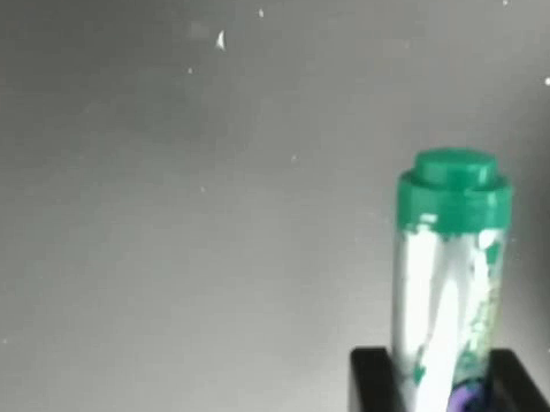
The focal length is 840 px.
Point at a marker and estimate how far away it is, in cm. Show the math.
Position in the image: (452, 206)
Edge pixels: (392, 323), (492, 331)
Span in the image = √((492 − 392)² + (331 − 323)²) = 100 px
Actual span ≈ 1.8 cm
Depth = focal length × actual span / span in the image = 840 × 1.8 / 100 = 15.1 cm
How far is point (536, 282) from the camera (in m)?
0.27
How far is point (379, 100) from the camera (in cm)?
24.3
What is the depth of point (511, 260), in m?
0.26
